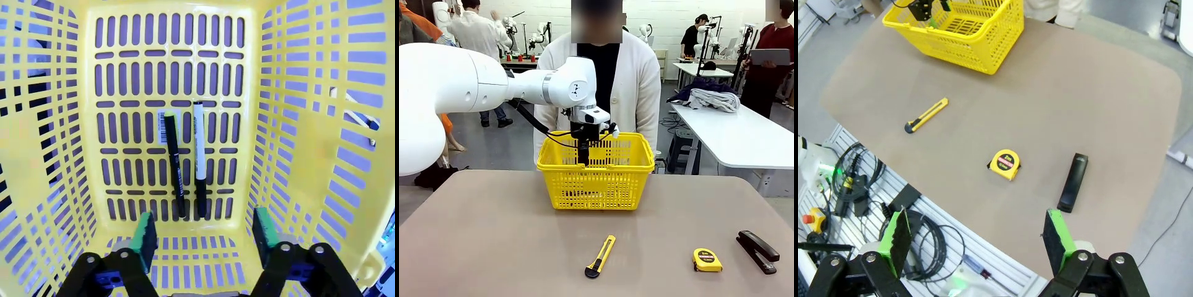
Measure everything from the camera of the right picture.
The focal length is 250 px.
width of the tape measure near <1005, 163>? Round it. -> 6 cm
